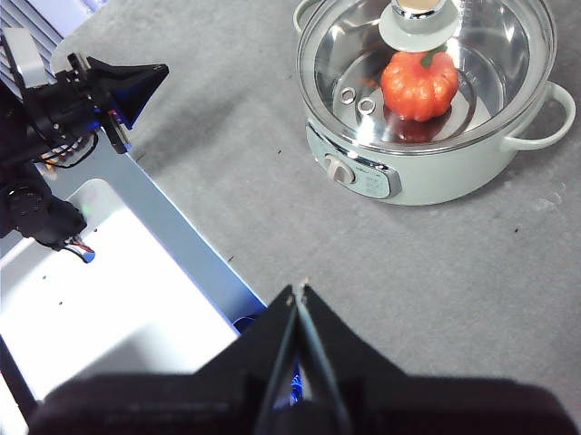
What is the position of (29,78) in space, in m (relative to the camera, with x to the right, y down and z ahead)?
(-0.269, -0.139, 0.411)

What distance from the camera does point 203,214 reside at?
537 millimetres

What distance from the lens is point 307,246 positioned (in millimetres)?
493

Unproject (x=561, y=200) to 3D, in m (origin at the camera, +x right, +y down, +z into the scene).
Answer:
(0.288, -0.017, 0.449)

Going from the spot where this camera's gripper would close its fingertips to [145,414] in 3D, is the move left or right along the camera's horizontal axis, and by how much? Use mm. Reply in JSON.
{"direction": "left", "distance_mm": 19}

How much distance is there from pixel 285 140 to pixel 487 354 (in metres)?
0.349

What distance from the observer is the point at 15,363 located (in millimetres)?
517

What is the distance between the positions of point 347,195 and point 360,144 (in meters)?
0.135

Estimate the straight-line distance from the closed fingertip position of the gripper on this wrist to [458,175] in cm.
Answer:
31.1

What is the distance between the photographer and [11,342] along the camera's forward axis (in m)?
0.529

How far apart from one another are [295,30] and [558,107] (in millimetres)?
374

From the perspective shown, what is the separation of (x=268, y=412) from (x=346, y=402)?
1.8cm

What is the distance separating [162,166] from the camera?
0.580 m

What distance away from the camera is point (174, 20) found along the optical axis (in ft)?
2.251

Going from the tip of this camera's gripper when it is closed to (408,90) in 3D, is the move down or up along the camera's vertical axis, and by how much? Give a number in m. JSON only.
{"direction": "up", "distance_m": 0.156}

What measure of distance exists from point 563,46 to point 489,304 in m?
0.347

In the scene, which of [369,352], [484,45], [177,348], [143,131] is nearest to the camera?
[369,352]

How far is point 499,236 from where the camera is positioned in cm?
45.0

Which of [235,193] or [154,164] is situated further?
[154,164]

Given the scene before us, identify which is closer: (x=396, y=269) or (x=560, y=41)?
(x=396, y=269)

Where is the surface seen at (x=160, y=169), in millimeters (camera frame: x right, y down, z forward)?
(-194, -65, 578)

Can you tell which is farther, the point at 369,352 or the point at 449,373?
the point at 449,373

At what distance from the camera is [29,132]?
42.6 centimetres

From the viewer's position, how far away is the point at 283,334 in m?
0.095

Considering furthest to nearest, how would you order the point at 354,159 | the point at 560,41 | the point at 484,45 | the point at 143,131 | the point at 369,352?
the point at 143,131 > the point at 560,41 > the point at 484,45 > the point at 354,159 > the point at 369,352

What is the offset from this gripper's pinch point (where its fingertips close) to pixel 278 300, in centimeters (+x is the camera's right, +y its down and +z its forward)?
(-0.5, -0.2, -1.9)

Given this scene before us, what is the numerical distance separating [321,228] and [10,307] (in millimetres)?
430
